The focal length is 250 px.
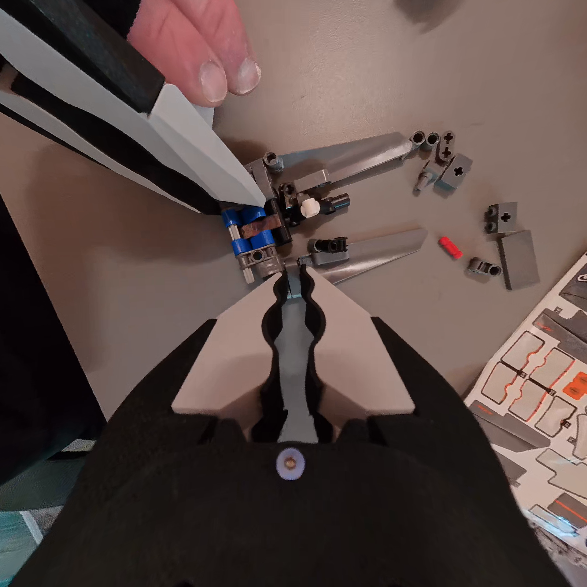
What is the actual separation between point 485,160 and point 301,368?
16.6 centimetres

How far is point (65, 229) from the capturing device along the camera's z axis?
168mm

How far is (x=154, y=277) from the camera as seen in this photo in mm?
168

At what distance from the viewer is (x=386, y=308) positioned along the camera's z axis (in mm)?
158

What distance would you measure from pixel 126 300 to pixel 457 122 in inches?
9.24

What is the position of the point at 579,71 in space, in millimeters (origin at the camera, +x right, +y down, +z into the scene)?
(149, -116, 129)

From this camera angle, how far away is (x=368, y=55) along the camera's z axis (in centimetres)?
13.6

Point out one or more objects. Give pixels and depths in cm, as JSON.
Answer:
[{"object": "red pin", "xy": [449, 248], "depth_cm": 14.5}, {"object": "long grey panel", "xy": [374, 253], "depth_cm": 15.3}, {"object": "grey block", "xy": [502, 217], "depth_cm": 14.0}, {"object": "grey table", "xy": [349, 79], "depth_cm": 13.9}]

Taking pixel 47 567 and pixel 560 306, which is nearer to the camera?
pixel 47 567

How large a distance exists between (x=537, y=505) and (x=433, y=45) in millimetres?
289

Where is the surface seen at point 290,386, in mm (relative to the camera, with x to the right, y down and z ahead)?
(-2, 65, 172)

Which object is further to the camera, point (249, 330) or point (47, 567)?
point (249, 330)

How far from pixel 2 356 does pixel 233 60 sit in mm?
342

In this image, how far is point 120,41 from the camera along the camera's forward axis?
68 mm

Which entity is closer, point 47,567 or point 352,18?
point 47,567

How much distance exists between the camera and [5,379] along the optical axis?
0.802 feet

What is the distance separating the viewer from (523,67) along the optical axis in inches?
5.15

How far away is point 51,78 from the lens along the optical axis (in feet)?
0.240
